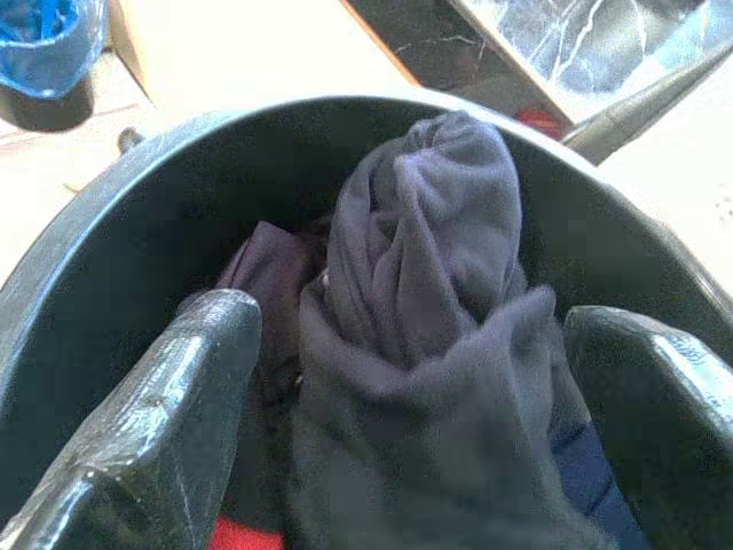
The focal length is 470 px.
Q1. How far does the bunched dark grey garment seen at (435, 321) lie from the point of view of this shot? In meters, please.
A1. 0.160

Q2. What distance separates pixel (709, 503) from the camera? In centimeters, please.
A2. 6.5

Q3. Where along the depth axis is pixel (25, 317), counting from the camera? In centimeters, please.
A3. 11.5

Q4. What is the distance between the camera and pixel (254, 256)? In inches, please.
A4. 8.3

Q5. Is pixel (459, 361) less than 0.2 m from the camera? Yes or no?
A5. yes

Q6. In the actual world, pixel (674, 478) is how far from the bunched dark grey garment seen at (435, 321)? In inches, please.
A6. 3.7

